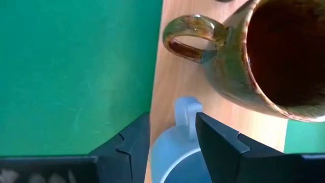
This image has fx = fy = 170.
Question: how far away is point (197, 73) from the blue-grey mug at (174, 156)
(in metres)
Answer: 0.118

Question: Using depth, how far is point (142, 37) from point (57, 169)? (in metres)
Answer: 0.234

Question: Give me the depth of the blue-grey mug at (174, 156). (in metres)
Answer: 0.132

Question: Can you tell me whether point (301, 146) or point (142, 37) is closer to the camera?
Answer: point (142, 37)

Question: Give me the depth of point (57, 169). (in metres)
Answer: 0.034

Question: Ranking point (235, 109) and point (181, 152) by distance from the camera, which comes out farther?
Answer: point (235, 109)

